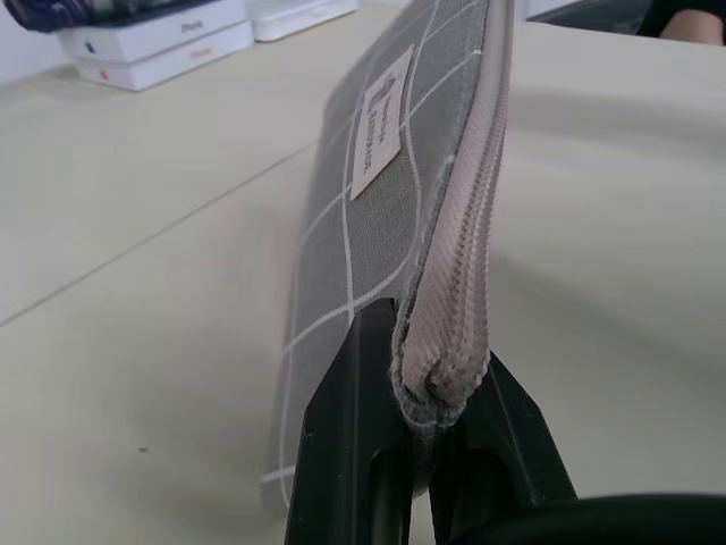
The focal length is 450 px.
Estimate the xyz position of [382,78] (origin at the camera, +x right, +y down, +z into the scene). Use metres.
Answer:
(0.008, -0.071, 0.163)

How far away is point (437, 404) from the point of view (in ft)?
0.20

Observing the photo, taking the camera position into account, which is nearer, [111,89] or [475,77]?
[475,77]

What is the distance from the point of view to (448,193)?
0.246 ft

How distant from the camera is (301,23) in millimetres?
574

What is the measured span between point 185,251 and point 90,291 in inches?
2.04

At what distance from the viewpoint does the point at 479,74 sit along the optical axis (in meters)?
0.10

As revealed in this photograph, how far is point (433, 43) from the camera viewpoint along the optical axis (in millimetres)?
138

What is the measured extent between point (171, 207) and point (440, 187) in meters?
0.25

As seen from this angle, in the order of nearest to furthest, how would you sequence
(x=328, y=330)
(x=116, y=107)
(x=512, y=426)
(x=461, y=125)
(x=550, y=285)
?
(x=512, y=426) < (x=461, y=125) < (x=328, y=330) < (x=550, y=285) < (x=116, y=107)

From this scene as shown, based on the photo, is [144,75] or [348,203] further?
[144,75]

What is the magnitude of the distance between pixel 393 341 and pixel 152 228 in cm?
24.6

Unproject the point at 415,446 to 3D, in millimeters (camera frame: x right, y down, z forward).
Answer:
(7, 24, 61)

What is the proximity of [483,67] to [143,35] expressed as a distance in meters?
0.46

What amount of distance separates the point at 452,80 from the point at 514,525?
0.323 ft

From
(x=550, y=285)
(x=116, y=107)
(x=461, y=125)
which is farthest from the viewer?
(x=116, y=107)

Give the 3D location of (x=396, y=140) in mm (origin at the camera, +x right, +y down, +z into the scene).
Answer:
(10, -39, 130)

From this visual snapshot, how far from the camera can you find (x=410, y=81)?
0.461 ft

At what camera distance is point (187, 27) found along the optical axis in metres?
0.47

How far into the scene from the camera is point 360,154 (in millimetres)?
152

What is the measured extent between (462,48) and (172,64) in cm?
44.9

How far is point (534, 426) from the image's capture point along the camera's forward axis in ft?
0.20

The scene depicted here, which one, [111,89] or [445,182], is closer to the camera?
[445,182]
